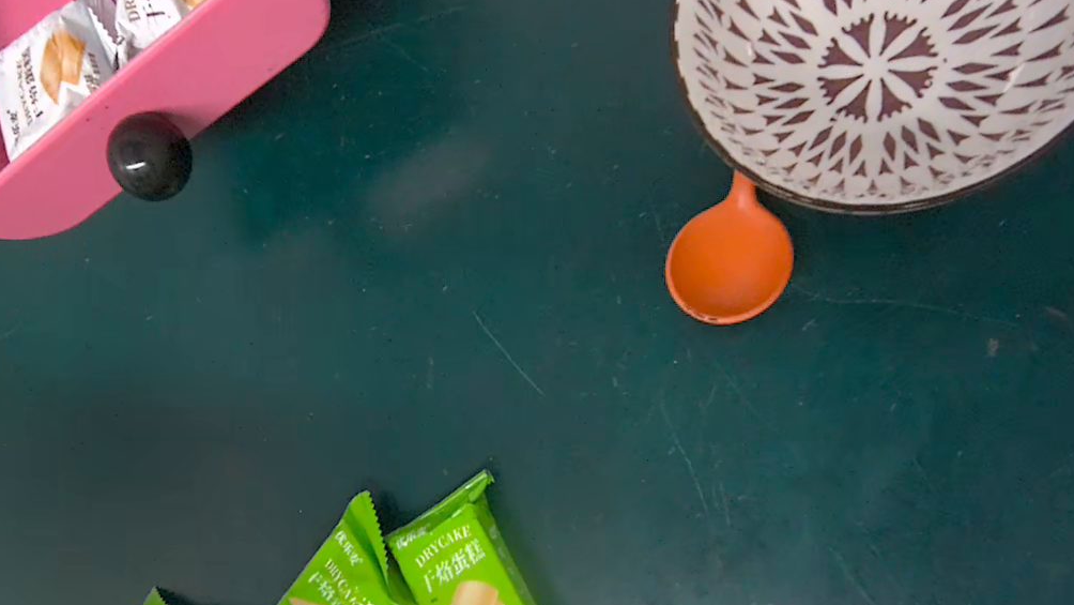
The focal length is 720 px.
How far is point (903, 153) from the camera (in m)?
0.226
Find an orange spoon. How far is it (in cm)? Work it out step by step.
Position in the image: (730, 253)
Endpoints: (690, 219), (773, 301)
Size in the image = sqrt((773 - 690)^2 + (301 - 219)^2) = 117 px
Physical size ≈ 4.0 cm
Depth = focal length * physical size / size in the image = 720 * 4.0 / 117 = 24.6 cm
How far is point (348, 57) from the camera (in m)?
0.346
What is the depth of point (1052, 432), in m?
0.223
